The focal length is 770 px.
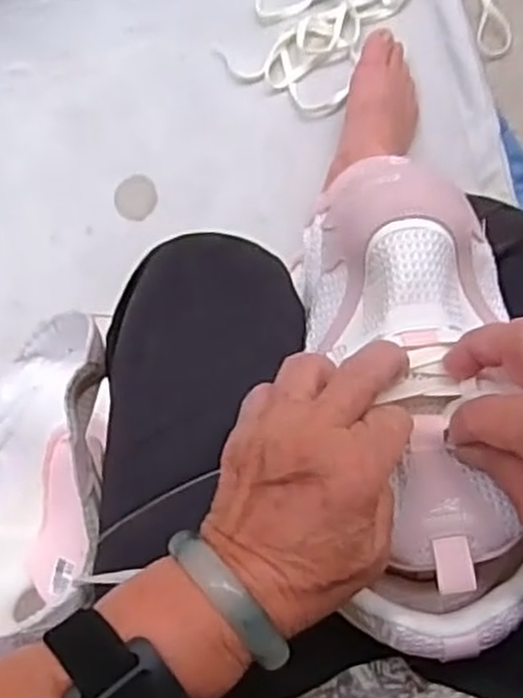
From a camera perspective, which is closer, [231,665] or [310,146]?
[231,665]

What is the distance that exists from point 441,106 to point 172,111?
0.283 metres

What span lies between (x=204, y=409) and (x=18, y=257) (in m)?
0.546

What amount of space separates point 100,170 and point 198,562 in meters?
0.652

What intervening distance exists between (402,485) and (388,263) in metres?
0.106

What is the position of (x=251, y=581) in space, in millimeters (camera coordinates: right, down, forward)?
(-4, 87, 277)

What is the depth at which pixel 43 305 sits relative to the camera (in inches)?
32.75

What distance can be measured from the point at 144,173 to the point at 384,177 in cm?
49.7

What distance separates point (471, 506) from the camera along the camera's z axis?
0.335 metres

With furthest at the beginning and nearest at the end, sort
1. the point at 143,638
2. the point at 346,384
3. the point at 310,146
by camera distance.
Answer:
1. the point at 310,146
2. the point at 346,384
3. the point at 143,638

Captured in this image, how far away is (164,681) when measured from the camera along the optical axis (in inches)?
9.96

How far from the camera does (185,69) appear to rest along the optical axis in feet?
2.861

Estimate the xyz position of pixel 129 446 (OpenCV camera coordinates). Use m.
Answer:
(-0.069, 0.052, 0.393)

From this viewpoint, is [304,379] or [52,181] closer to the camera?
[304,379]

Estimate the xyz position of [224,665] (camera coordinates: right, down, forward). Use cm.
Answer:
(-1.4, 11.6, 26.8)

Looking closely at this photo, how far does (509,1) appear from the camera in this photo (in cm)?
84.7

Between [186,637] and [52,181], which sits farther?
[52,181]

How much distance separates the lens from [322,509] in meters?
0.281

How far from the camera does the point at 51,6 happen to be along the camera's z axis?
2.963 ft

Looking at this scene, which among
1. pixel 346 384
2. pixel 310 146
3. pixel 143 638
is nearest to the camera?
pixel 143 638

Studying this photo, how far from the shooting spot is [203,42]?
0.873 metres

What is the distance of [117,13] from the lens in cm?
89.4

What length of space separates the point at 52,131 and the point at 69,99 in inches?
1.59
